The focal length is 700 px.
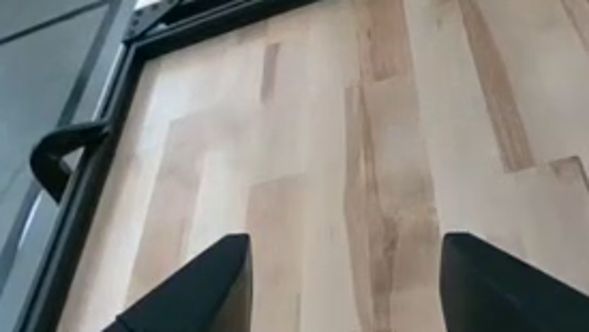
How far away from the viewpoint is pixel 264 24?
2.183 ft

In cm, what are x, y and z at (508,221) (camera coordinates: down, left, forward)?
(3.1, -12.1, 39.7)

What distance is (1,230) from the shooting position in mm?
2230

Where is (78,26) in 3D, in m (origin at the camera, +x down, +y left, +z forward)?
(-0.641, 0.993, 3.149)

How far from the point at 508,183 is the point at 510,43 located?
135 millimetres

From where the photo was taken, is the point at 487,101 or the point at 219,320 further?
the point at 487,101

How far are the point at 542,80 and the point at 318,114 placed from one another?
16.6 cm

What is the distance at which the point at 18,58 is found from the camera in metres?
3.172

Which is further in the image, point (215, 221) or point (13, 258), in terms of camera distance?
point (13, 258)

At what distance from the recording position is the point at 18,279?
6.602 feet

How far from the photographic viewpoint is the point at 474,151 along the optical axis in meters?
0.446

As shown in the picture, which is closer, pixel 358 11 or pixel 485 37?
pixel 485 37

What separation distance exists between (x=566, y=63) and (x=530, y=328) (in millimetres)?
430

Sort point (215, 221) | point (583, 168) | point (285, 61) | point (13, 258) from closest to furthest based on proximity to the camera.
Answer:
point (583, 168) < point (215, 221) < point (285, 61) < point (13, 258)

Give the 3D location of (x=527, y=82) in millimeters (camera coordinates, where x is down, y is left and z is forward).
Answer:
(-57, -158, 469)

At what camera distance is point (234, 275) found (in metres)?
0.089

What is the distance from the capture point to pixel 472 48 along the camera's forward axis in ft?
1.699

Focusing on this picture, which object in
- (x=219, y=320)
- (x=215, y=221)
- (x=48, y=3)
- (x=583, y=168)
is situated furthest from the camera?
(x=48, y=3)

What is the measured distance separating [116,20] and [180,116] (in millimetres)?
2575

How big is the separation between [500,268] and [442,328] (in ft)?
0.950

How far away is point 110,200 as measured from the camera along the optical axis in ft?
1.859

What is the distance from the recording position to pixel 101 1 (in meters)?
3.250
